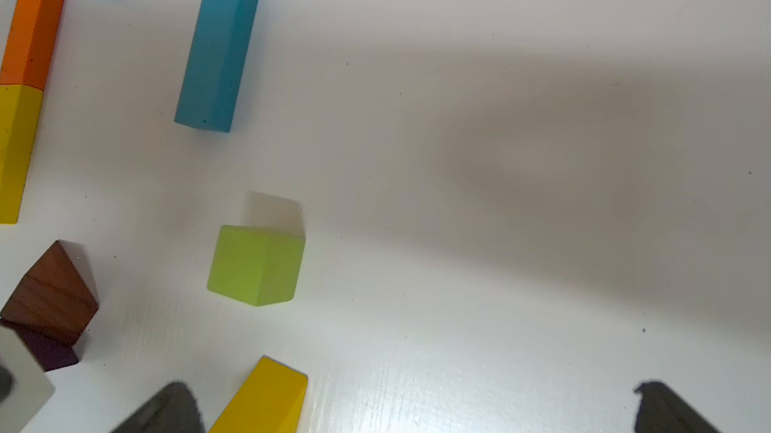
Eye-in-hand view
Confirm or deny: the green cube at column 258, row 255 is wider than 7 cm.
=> no
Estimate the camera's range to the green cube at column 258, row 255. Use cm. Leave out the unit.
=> 20.6
